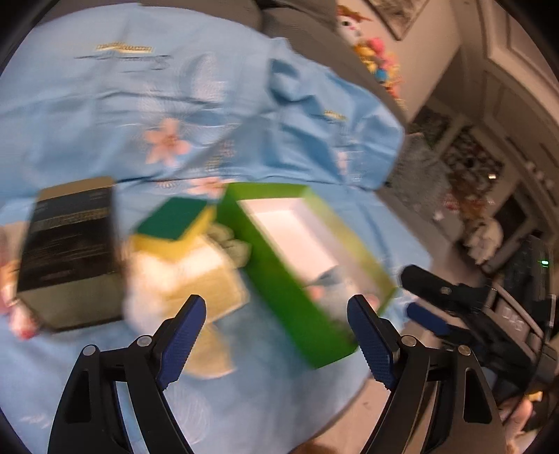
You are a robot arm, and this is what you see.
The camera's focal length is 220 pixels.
(1) Let me know whether the spot at pixel [109, 151] is farther from the camera than 100 millimetres. (yes/no)
Solution: Yes.
(2) the spot at pixel [322, 116] or the spot at pixel [228, 204] nearer to camera
Tell me briefly.
Solution: The spot at pixel [228, 204] is closer to the camera.
(3) what depth is the spot at pixel [285, 74] at
[millimeters] A rough figure will do. Tell me briefly.
Solution: Estimated at 394 millimetres.
(4) Guess how far the spot at pixel [256, 143] is from the lens. [millimeters] A rough figure will do. Tell me briefly.
Solution: The depth is 468 millimetres.
(5) quick check: the spot at pixel [193, 189] or the spot at pixel [127, 343] closer to cam? Tell me briefly.
Solution: The spot at pixel [127, 343] is the nearer one.
